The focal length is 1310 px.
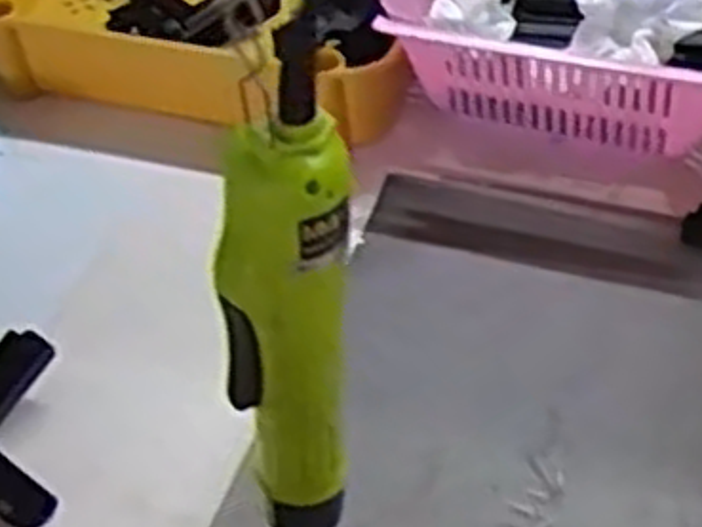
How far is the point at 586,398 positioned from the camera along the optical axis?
0.626 m

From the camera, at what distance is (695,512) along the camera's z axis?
587 mm

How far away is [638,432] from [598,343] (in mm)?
52

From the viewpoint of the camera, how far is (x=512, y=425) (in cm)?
61.8

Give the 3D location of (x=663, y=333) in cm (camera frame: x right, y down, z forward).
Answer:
(15.7, 3.5, 65.1)

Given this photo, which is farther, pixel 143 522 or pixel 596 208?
pixel 596 208

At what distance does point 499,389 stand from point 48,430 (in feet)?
0.717

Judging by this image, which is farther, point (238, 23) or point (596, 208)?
point (596, 208)

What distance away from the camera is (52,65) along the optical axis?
2.632ft

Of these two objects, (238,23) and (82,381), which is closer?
(238,23)

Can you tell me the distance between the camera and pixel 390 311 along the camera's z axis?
2.172 feet

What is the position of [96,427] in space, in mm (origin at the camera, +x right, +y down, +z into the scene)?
(-122, 79, 641)

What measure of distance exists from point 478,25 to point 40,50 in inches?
10.26

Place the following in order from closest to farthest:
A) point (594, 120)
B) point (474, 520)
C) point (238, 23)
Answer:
1. point (238, 23)
2. point (474, 520)
3. point (594, 120)

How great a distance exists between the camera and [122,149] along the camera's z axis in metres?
0.778

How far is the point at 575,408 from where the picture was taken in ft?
2.044

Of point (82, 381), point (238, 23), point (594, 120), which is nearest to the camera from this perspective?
point (238, 23)

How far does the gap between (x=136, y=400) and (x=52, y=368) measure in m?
0.046

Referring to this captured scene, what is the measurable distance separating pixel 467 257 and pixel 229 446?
0.170 metres

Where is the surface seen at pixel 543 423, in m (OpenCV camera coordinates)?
(0.092, 0.076, 0.618)

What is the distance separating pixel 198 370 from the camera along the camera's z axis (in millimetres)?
645

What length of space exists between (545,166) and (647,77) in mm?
108

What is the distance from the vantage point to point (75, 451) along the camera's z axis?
0.634 meters
